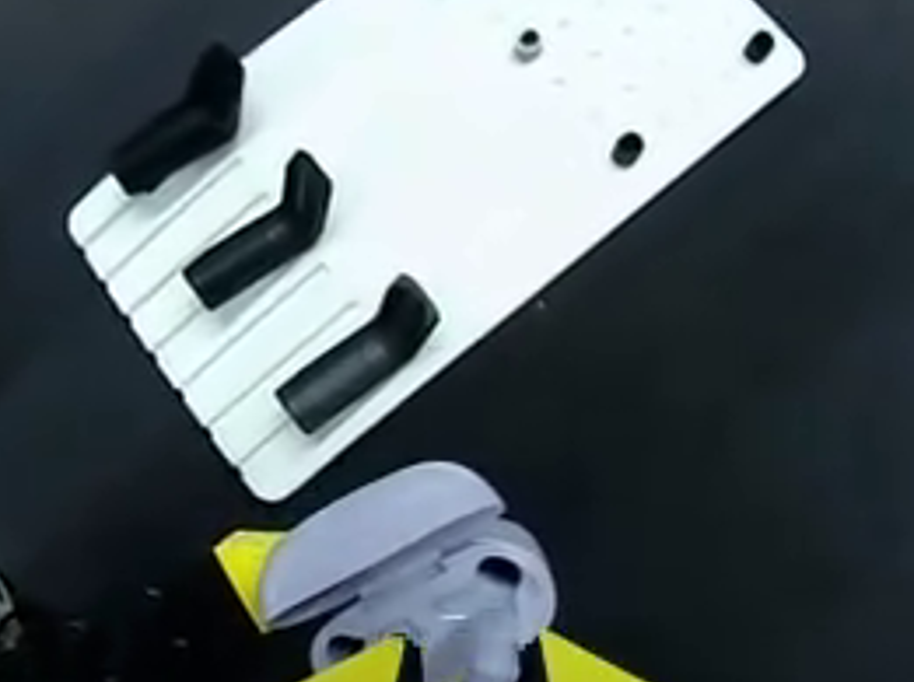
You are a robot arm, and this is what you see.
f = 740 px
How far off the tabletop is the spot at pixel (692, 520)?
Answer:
Relative to the tabletop, the height of the spot at pixel (692, 520) is 0 millimeters.
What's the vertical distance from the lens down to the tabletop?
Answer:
The lens's height over the tabletop is 288 millimeters.
